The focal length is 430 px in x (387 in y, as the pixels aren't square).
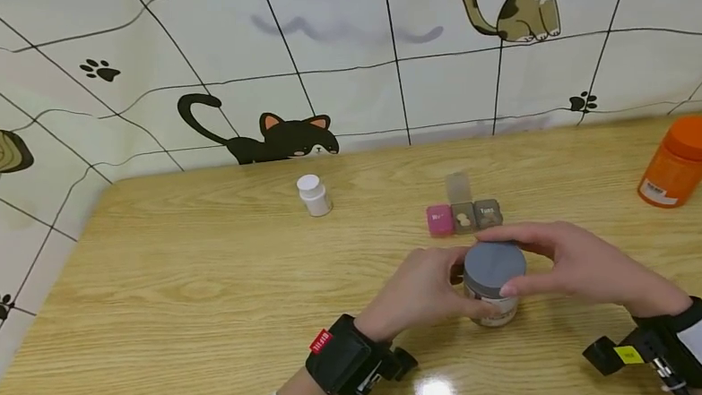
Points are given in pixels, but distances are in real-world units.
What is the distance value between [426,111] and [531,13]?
177 millimetres

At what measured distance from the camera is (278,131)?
608 mm

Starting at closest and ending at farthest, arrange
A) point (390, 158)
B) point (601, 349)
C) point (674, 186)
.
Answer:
point (601, 349) < point (674, 186) < point (390, 158)

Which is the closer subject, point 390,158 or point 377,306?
point 377,306

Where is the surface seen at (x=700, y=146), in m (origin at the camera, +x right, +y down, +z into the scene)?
(0.340, -0.056, 0.389)

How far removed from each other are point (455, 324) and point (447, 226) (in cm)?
12.3

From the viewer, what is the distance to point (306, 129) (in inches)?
23.59

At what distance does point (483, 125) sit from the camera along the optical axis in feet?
1.911

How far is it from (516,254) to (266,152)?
416 millimetres

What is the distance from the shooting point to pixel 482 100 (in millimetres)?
541

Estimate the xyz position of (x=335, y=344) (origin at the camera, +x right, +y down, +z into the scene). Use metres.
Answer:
(-0.012, 0.132, 0.341)

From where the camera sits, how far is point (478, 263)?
0.352 m

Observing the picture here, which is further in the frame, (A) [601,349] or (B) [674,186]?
(B) [674,186]

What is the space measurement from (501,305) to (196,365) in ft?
1.081

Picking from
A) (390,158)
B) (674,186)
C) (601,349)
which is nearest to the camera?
(601,349)

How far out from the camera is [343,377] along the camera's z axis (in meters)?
0.320

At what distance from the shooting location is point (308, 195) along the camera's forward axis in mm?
539

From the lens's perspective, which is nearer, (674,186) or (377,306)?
(377,306)

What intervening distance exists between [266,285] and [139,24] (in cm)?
33.3

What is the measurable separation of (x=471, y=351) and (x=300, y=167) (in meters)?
0.374

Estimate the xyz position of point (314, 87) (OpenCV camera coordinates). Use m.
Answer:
(-0.044, -0.152, 0.540)

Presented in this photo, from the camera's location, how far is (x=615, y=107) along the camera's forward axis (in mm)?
530

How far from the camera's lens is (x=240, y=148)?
25.24 inches
